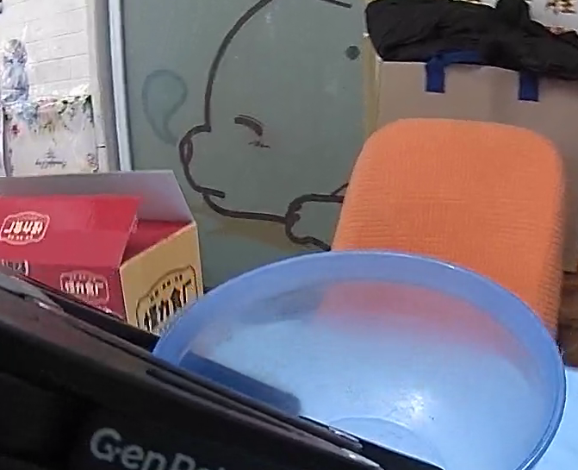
The point at 146,101 and the point at 574,235: which of them is farther from the lens? -> point at 146,101
The point at 296,329 and the point at 27,228: which of them is farther from the lens? -> point at 27,228
The point at 106,274 and the point at 321,65: which of them is farther from the lens? -> point at 321,65
How far back from the lens is the point at 29,162, in inches? Round it. Digits only. -> 80
Tell me the distance between the point at 146,101 and the point at 321,65. Give it in inches. Round it. Digits only. -> 21
How far is the point at 106,274 away from the point at 29,162, in inches? Round it. Digits only. -> 70
